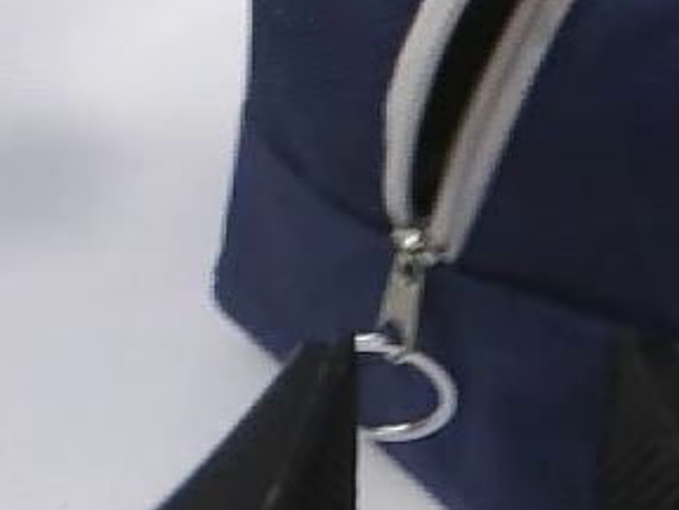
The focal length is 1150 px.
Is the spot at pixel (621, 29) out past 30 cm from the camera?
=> Nope
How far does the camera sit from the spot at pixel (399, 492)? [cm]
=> About 29 cm
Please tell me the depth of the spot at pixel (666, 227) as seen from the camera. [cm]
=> About 18 cm
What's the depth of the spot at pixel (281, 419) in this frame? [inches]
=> About 4 in
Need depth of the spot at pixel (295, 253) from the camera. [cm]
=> About 24 cm
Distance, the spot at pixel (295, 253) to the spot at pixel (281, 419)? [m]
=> About 0.14 m
